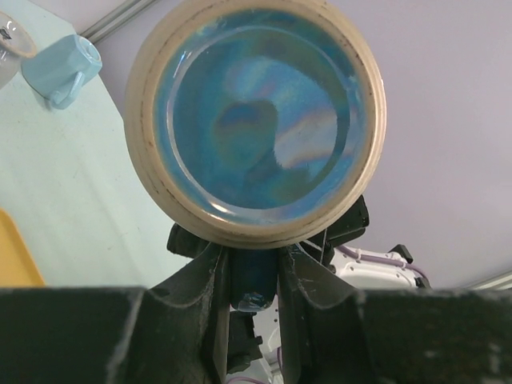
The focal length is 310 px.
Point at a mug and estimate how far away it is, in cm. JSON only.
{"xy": [66, 66], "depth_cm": 52.4}
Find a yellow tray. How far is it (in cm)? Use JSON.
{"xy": [18, 270], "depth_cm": 36.6}
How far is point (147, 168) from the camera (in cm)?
9.6
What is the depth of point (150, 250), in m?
0.625
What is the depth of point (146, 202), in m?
0.693
